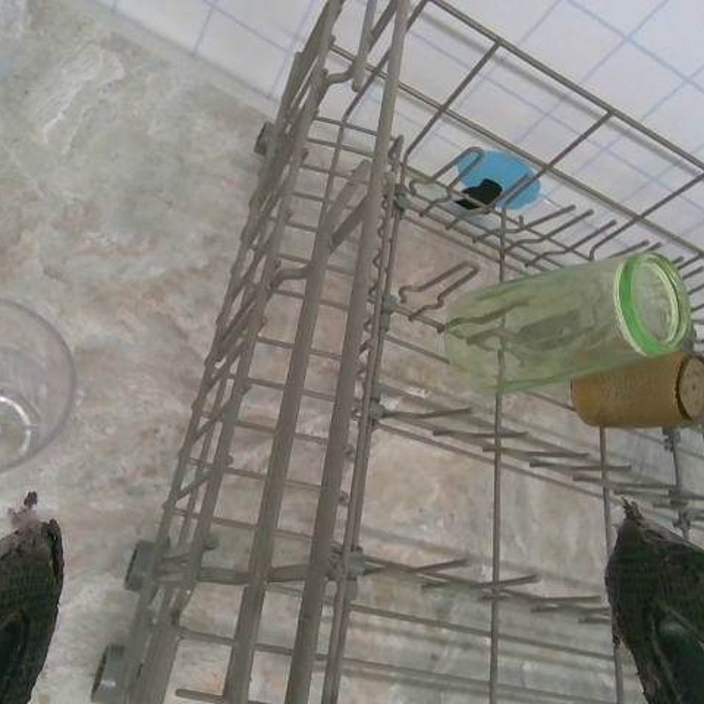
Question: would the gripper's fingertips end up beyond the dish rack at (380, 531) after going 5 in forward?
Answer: No

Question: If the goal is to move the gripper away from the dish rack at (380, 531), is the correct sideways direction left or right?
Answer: Left

